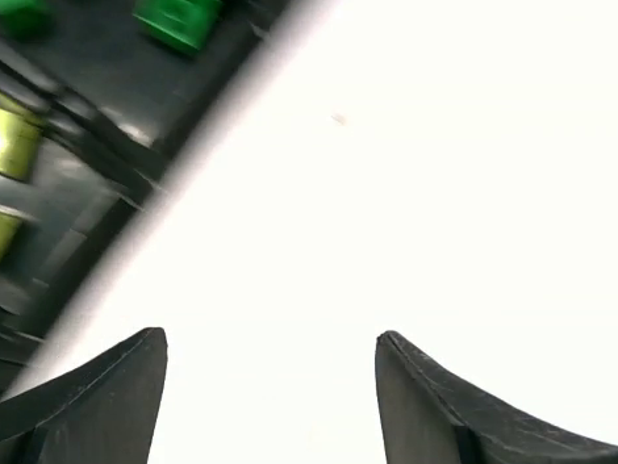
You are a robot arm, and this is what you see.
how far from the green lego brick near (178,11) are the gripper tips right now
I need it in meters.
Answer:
roughly 0.23 m
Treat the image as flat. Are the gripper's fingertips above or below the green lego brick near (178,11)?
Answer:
below
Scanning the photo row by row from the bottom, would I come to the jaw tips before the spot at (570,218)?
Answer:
yes
